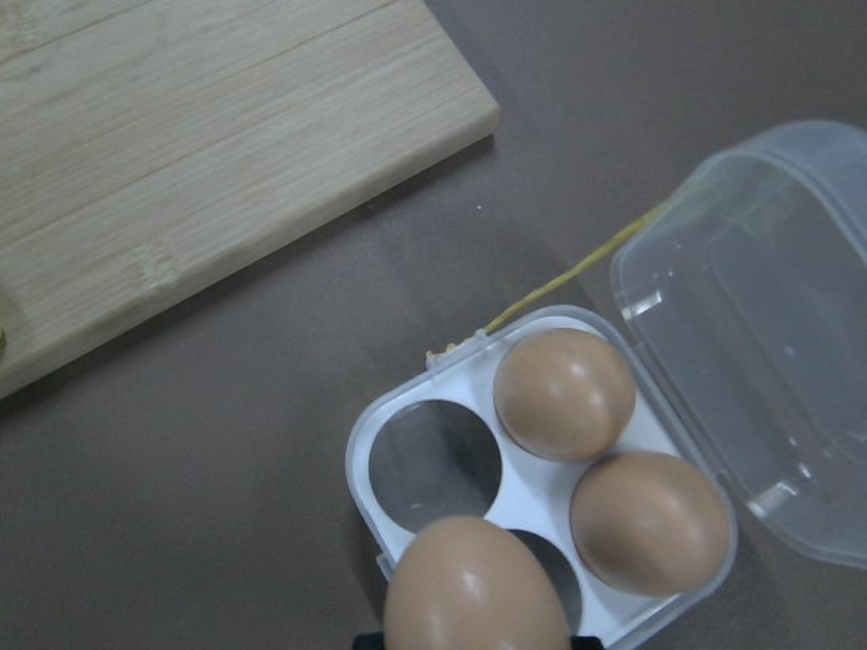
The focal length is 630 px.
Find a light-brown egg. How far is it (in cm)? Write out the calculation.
Position in the image: (473, 589)
Edge pixels: (390, 582), (550, 582)
Size in pixels = 550 − 390 = 160 px
Real size ≈ 3.7 cm
Depth = focal length × real size ÷ size in pixels = 630 × 3.7 ÷ 160 = 14.6 cm
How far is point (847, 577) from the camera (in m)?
0.234
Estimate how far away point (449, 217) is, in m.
0.254
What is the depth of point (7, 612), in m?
0.201
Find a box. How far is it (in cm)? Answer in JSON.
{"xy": [362, 459], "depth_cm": 19.5}
